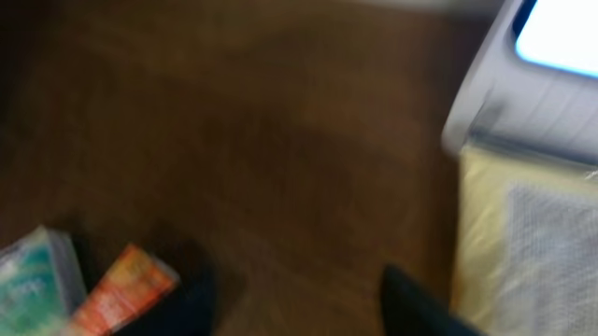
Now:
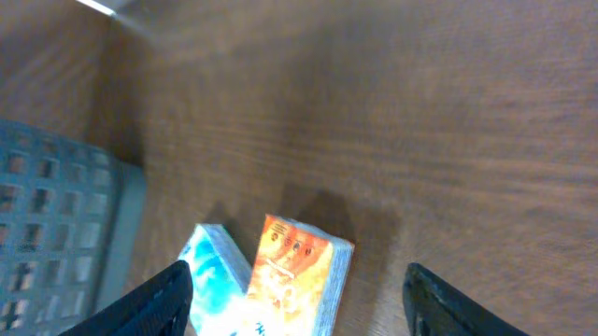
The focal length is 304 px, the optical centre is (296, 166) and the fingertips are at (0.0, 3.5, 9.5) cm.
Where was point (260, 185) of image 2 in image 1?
[132, 211]
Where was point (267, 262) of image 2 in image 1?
[112, 290]
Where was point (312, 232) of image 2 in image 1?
[170, 275]
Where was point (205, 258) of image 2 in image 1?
[35, 267]
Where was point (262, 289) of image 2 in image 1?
[93, 316]
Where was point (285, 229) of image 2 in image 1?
[144, 263]
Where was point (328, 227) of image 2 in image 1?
[185, 273]
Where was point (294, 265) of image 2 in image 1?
[141, 302]
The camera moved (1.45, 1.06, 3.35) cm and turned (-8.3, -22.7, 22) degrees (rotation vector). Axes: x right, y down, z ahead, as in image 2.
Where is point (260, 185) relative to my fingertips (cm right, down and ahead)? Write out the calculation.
Same point in image 1: (132, 211)
Lens distortion: small
Corrected for the turn = (132, 211) rotated by (8.3, 22.7, -22) degrees = (282, 194)
Shift in x = 282 - 260 = 22 px
Pixels from centre = 282 - 296 = -14 px
Depth = (focal length * move right - pixels from centre * move ahead) / shift = (304 * 1.45 - (-14) * 3.35) / 22 = (440.8 - (-46.9)) / 22 = 487.7 / 22 = 22.2 cm
Right of the camera = (x - centre x) * depth / focal length = (260 - 296) * 22.2 / 304 = -2.6 cm
Down from the camera = (y - centre y) * depth / focal length = (185 - 166) * 22.2 / 304 = 1.4 cm
From the fingertips = (right, down, depth) - fingertips = (-2.6, 1.4, 22.2) - (0.0, 3.5, 9.5) = (-2.6, -2.1, 12.7) cm
Between the fingers? no
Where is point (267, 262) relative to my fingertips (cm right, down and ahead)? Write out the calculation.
Same point in image 1: (112, 290)
Lens distortion: small
Corrected for the turn = (112, 290) rotated by (8.3, 22.7, -22) degrees = (294, 260)
Shift in x = 294 - 267 = 27 px
Pixels from centre = 294 - 296 = -2 px
Depth = (focal length * move right - pixels from centre * move ahead) / shift = (304 * 1.45 - (-2) * 3.35) / 27 = (440.8 - (-6.7)) / 27 = 447.5 / 27 = 16.6 cm
Right of the camera = (x - centre x) * depth / focal length = (267 - 296) * 16.6 / 304 = -1.6 cm
Down from the camera = (y - centre y) * depth / focal length = (262 - 166) * 16.6 / 304 = 5.2 cm
From the fingertips = (right, down, depth) - fingertips = (-1.6, 5.2, 16.6) - (0.0, 3.5, 9.5) = (-1.6, 1.7, 7.1) cm
Between the fingers? no
